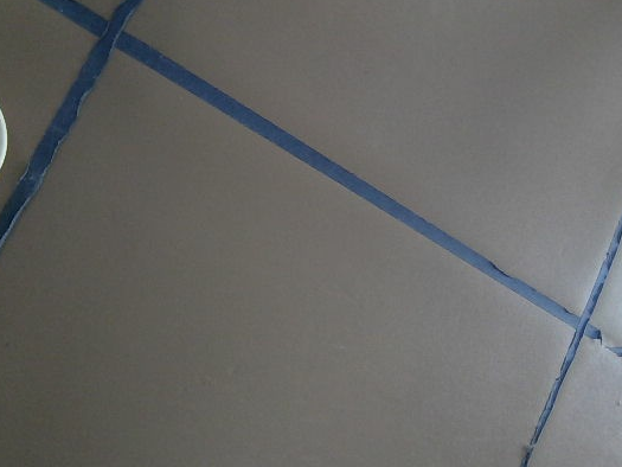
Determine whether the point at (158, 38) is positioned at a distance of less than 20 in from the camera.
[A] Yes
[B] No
[A]

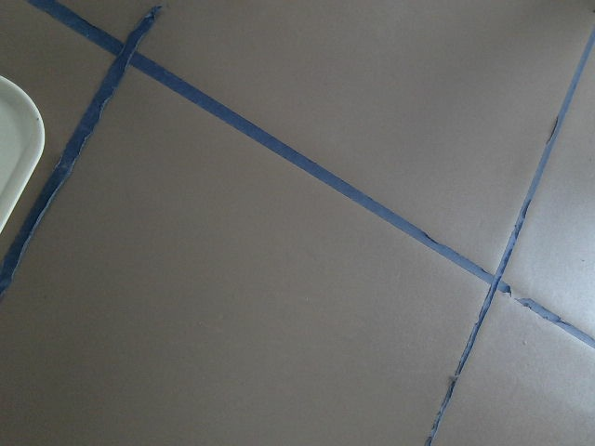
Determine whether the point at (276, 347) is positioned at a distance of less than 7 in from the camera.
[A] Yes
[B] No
[B]

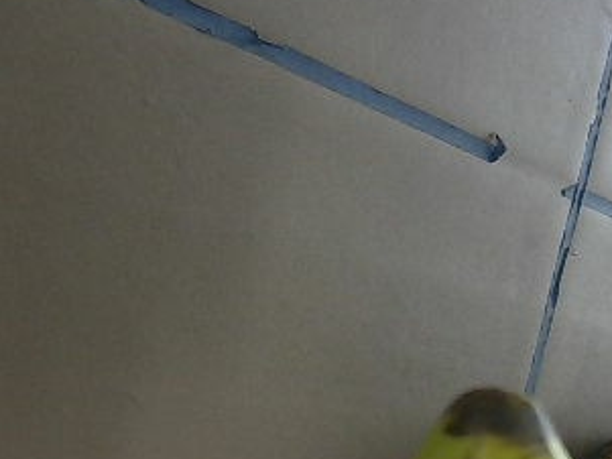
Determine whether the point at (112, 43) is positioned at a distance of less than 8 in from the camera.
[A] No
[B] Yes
[A]

